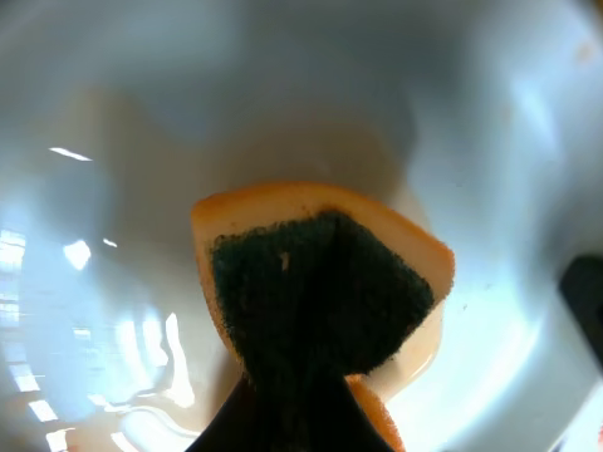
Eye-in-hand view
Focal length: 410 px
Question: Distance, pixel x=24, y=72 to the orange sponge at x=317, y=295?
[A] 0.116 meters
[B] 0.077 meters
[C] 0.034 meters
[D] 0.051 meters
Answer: [B]

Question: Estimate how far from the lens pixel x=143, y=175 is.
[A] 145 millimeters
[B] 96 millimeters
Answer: [B]

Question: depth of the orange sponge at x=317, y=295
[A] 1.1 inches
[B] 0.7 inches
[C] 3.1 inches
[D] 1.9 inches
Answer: [C]

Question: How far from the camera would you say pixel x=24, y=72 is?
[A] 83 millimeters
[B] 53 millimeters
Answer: [A]

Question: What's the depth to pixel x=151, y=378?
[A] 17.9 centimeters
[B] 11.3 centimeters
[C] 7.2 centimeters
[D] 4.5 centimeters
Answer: [B]

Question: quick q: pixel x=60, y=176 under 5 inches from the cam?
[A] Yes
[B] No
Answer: [A]

